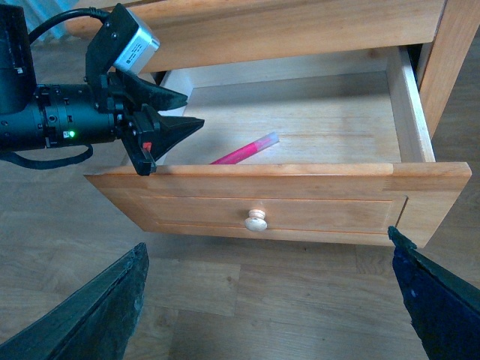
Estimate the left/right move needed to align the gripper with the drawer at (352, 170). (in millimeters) About 86 mm to the right.
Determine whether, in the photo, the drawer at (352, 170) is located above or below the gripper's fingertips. In the photo, the drawer at (352, 170) is above the gripper's fingertips.
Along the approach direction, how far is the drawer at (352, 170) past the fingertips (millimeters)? 148 mm in the pointing direction.
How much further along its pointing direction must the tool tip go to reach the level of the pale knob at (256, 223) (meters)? 0.176 m from the fingertips.
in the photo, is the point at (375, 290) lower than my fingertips Yes.
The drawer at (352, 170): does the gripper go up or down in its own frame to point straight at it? You'd move down.
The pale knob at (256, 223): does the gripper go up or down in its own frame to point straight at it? Move down.
